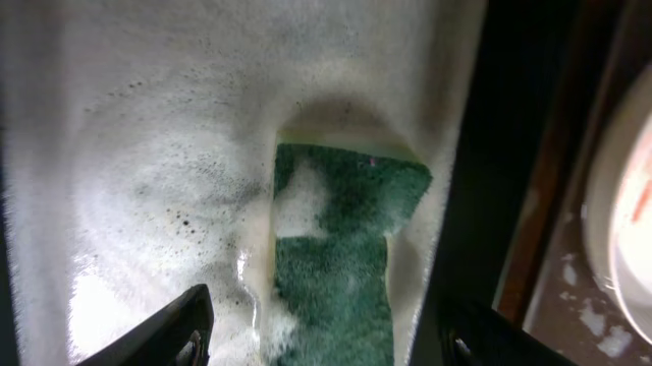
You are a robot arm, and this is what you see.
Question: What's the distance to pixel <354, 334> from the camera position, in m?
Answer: 0.125 m

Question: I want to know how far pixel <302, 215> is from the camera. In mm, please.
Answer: 112 mm

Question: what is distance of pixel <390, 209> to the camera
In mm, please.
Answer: 116 mm

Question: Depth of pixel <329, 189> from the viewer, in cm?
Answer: 10.8 cm

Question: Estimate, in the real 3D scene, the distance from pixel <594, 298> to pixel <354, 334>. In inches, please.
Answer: 5.7 in

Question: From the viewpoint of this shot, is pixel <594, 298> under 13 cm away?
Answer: no

